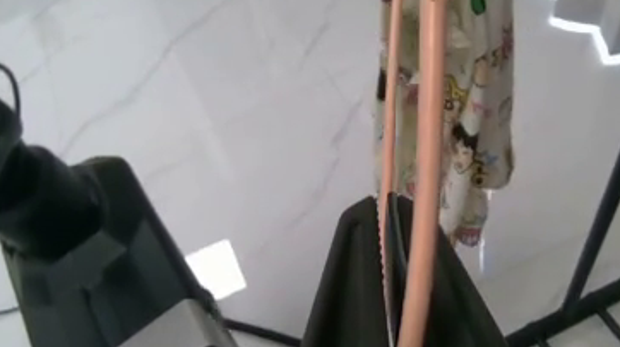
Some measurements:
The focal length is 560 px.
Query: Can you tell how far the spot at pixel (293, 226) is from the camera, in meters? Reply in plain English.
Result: The spot at pixel (293, 226) is at a depth of 1.29 meters.
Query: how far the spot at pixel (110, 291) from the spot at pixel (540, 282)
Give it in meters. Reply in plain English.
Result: The straight-line distance between the spot at pixel (110, 291) and the spot at pixel (540, 282) is 0.94 meters.
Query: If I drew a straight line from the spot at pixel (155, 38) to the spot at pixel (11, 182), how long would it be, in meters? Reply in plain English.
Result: As the crow flies, the spot at pixel (155, 38) to the spot at pixel (11, 182) is 1.45 meters.
